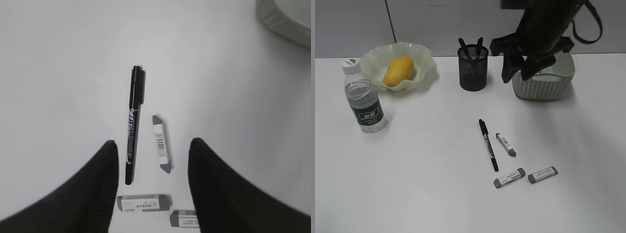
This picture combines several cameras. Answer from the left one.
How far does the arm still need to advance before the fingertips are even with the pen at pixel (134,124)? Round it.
It's 5 in.
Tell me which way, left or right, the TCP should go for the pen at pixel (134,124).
Pretty sure it's left.
